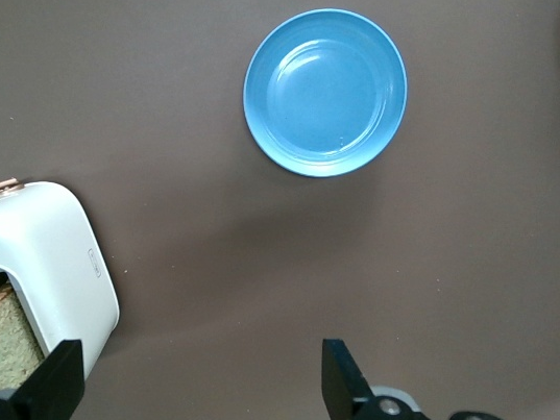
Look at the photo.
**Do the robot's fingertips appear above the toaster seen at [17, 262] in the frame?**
no

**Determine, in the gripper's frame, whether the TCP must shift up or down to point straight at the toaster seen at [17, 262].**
down

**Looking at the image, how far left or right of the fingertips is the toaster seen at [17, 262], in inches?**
7.6 to the left

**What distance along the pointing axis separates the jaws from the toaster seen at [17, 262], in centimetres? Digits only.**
21.7

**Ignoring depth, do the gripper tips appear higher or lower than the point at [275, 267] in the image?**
lower

